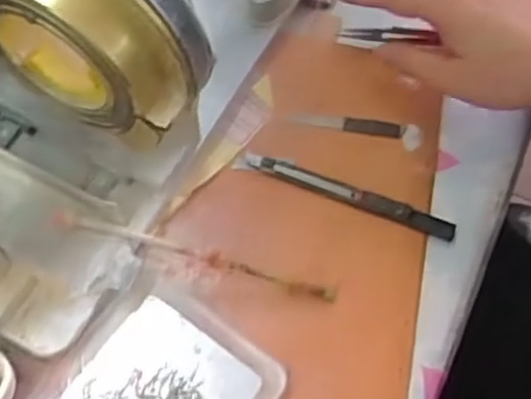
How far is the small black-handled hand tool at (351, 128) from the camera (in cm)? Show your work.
Opposite edges: (278, 116), (418, 147)
Real size parallel to the image plane ≈ 9.6 cm
Apparent size = √((418 - 278)² + (147 - 116)²) = 143 px
Focal length ≈ 720 px
Depth = focal length × real size / apparent size = 720 × 9.6 / 143 = 48.3 cm
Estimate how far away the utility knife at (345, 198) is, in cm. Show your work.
Opposite edges: (241, 157), (454, 235)
Real size parallel to the image plane ≈ 14.3 cm
Apparent size = √((454 - 241)² + (235 - 157)²) = 227 px
Depth = focal length × real size / apparent size = 720 × 14.3 / 227 = 45.4 cm
